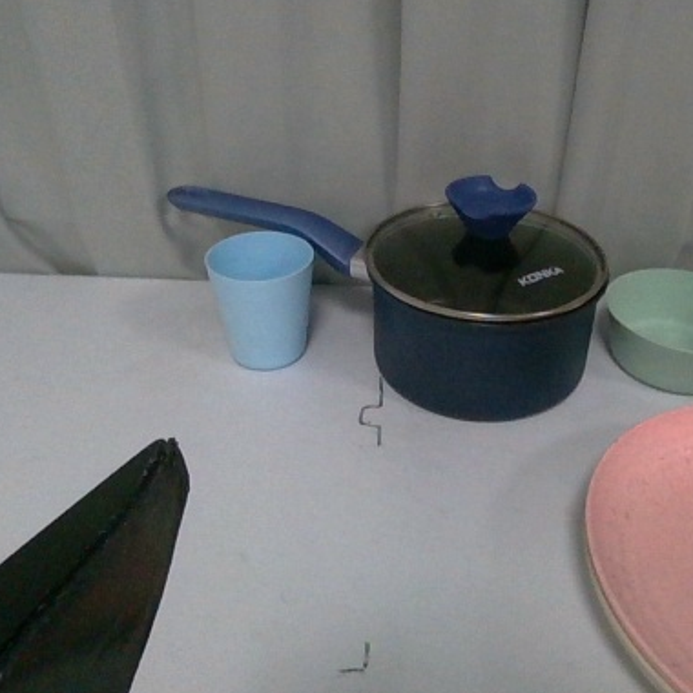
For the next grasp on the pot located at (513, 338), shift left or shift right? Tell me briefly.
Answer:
For alignment with the pot located at (513, 338), the direction of travel is right.
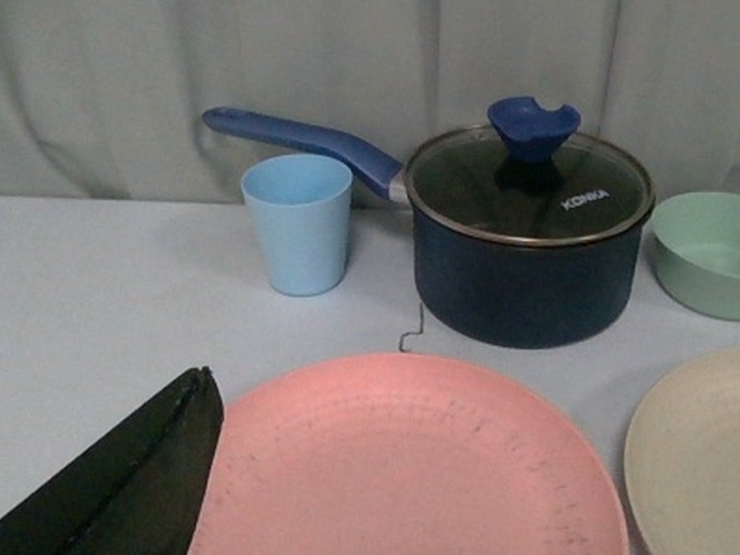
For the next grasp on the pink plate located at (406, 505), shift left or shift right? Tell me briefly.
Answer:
For alignment with the pink plate located at (406, 505), the direction of travel is left.
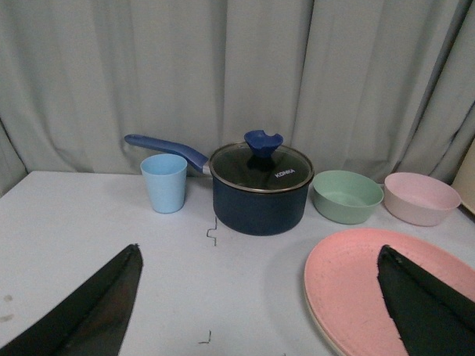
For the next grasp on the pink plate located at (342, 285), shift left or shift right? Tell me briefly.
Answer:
For alignment with the pink plate located at (342, 285), the direction of travel is right.
